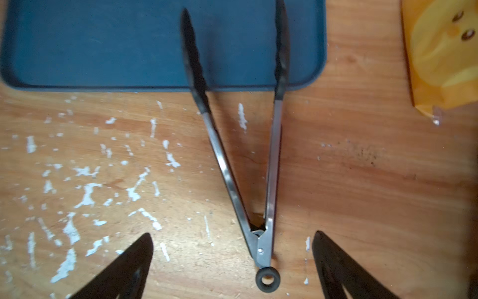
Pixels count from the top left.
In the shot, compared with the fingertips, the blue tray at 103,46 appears higher.
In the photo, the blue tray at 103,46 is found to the left of the gripper.
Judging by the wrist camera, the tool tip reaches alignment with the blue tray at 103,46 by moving up.
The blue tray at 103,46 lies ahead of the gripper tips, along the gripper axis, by 17.0 cm.
